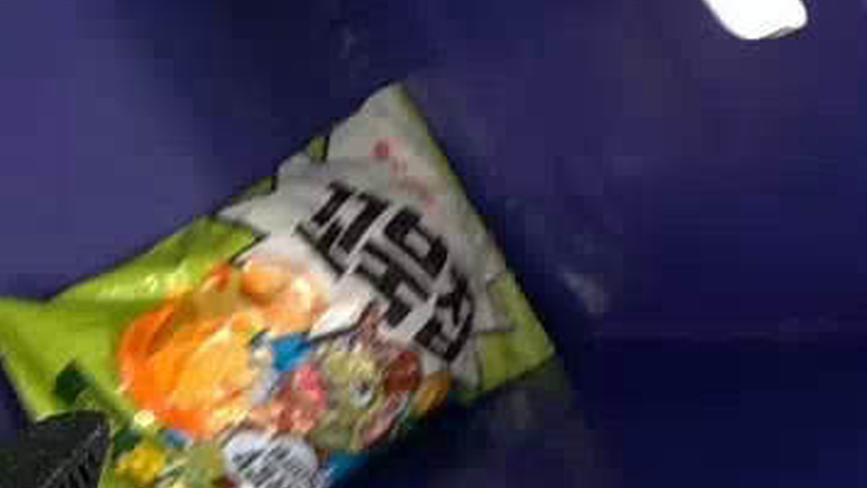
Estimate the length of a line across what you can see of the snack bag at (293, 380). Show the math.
Real size ≈ 14.3 cm
Endpoints: (198, 222), (350, 475)
Apparent size = sqrt((350 - 198)^2 + (475 - 222)^2) = 295 px
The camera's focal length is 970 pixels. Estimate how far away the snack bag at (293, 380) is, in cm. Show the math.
Distance from the camera = focal length * real size / apparent size = 970 * 14.3 / 295 = 47.0 cm
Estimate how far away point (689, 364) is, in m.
0.414
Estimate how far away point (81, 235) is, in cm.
46.7
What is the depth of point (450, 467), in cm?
44.4
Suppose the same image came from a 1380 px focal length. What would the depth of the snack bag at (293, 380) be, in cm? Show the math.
Distance from the camera = focal length * real size / apparent size = 1380 * 14.3 / 295 = 66.9 cm
